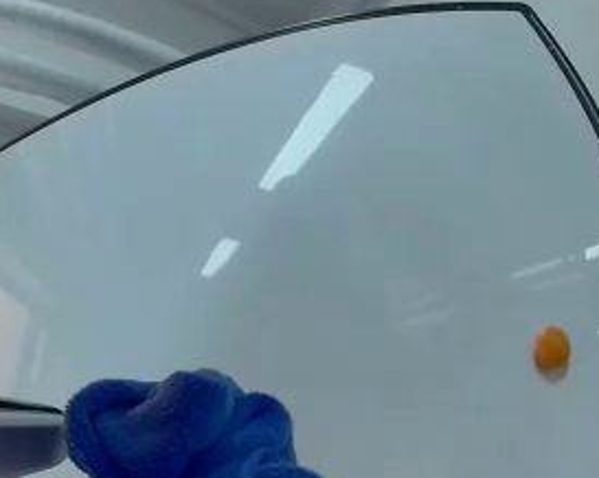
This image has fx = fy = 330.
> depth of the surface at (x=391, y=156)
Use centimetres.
Somewhere near 34.8cm.
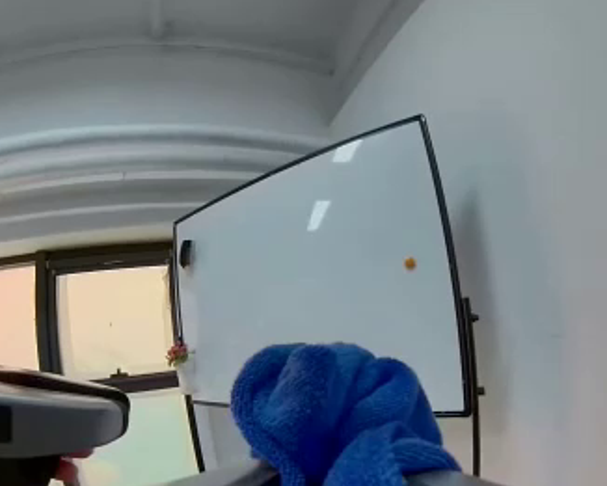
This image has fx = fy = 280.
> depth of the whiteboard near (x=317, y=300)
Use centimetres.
Somewhere near 91.6cm.
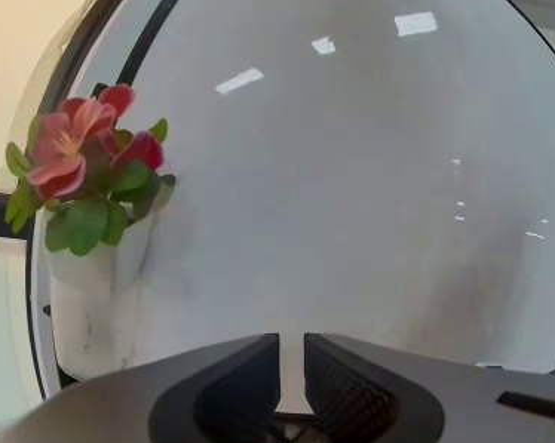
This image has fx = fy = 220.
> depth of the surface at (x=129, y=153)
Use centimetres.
Somewhere near 11.8cm.
